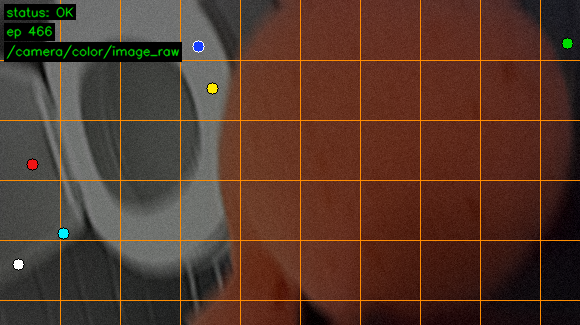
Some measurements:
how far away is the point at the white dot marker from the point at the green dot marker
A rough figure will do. Approx. 851 mm
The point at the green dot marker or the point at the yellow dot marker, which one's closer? The point at the yellow dot marker
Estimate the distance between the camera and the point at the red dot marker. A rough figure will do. Approx. 487 mm
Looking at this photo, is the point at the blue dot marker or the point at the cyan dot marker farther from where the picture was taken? The point at the cyan dot marker
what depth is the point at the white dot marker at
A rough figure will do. Approx. 463 mm
